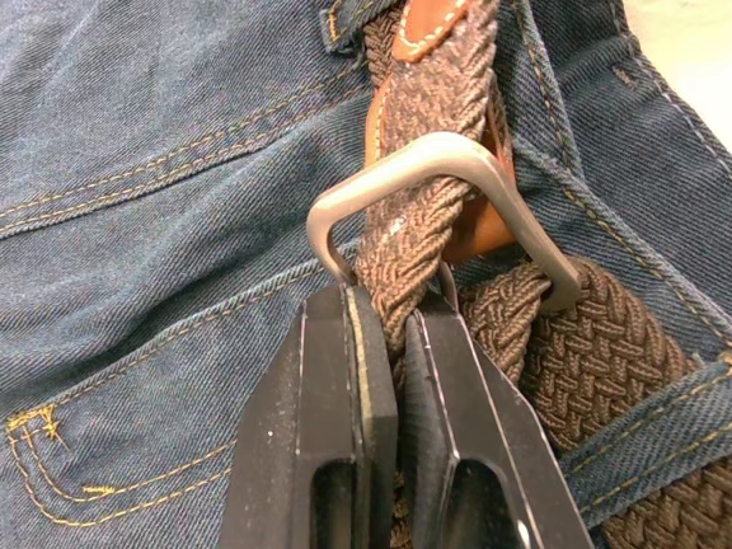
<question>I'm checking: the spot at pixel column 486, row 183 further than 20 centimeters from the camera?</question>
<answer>Nope</answer>
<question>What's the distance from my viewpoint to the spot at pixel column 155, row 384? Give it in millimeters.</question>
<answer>131</answer>
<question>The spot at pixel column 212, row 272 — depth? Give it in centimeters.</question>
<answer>13.4</answer>
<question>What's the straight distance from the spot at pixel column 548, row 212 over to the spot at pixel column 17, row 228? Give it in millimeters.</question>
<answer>155</answer>
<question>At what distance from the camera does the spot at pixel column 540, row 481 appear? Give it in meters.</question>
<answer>0.059</answer>
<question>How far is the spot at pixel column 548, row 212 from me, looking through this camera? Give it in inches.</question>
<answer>4.2</answer>
